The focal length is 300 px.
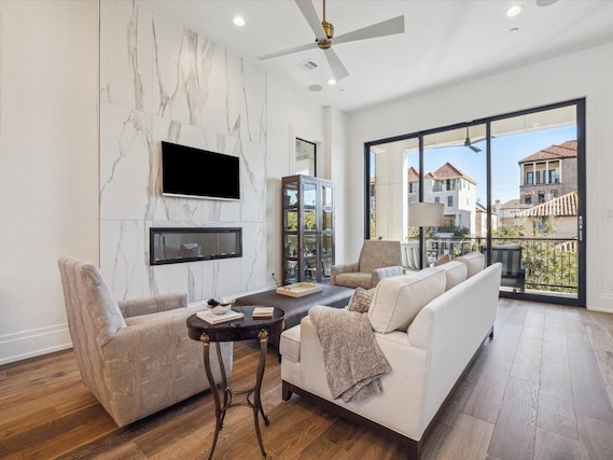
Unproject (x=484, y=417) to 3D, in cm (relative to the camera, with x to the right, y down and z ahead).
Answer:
(108, 114, 177)

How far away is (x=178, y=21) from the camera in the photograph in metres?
3.66

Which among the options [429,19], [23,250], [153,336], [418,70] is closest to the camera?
[153,336]

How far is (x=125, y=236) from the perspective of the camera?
334 cm

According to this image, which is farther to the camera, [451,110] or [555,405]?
[451,110]

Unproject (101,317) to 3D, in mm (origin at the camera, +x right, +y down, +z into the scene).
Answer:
(-1084, 464, 1650)

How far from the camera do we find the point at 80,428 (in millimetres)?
1802

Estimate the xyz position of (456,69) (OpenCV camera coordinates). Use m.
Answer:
(2.28, -2.44, 4.45)

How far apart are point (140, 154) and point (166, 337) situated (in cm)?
242

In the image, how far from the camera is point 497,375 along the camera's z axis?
2267 mm

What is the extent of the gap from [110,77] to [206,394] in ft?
10.6

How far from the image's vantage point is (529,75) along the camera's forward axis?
169 inches

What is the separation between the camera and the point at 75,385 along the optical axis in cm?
232

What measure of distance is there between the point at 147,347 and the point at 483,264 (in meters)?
2.89

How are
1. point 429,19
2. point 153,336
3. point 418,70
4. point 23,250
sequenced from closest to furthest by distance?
point 153,336, point 23,250, point 429,19, point 418,70

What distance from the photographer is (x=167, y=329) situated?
1852mm

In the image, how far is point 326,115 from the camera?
6.04m

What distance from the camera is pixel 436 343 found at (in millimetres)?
1465

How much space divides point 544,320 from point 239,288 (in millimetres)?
3967

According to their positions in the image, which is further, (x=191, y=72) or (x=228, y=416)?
(x=191, y=72)

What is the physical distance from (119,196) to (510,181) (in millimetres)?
5356

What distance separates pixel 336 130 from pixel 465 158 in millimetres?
2517

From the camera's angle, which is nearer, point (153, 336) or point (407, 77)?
point (153, 336)
